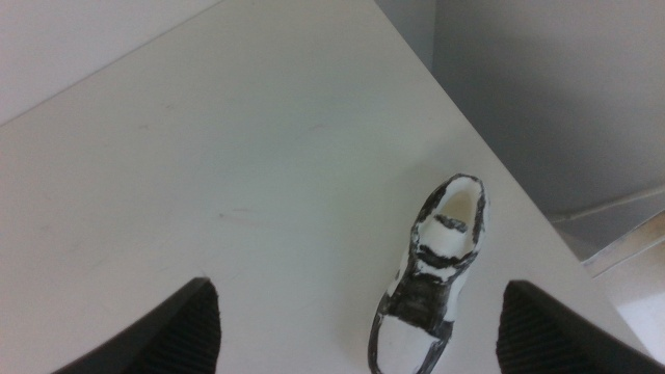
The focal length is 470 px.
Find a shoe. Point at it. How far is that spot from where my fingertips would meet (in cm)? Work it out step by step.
Where the fingertips would meet: at (354, 315), depth ≈ 11.9 cm
Shoe: at (434, 272), depth ≈ 32.1 cm
Forward = object depth - fingertip depth = 32.1 - 11.9 = 20.2 cm
Right of the fingertips ≈ 6.8 cm
Down from the fingertips ≈ 2.5 cm
Total distance = sqrt(forward^2 + right^2 + down^2) = sqrt(20.2^2 + 6.8^2 + 2.5^2) = 21.5 cm
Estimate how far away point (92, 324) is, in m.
0.42
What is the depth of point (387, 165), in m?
0.42
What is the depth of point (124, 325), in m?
0.41
